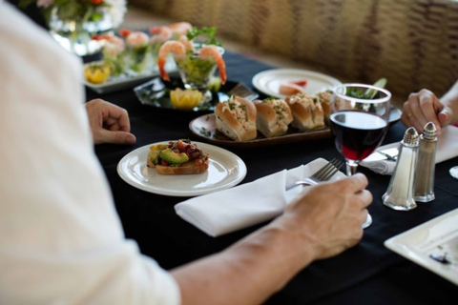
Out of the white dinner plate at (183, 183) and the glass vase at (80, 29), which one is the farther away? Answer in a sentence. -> When the white dinner plate at (183, 183) and the glass vase at (80, 29) are compared by camera distance, the farther is the glass vase.
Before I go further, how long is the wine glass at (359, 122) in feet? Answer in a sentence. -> The maximum extent of the wine glass at (359, 122) is roughly 0.6 ft.
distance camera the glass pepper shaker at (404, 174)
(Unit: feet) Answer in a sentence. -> From the lens, the glass pepper shaker at (404, 174) is about 4.0 ft away.
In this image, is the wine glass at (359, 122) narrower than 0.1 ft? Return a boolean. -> false
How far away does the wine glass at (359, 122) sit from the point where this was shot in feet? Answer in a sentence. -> The wine glass at (359, 122) is at a depth of 3.9 ft.
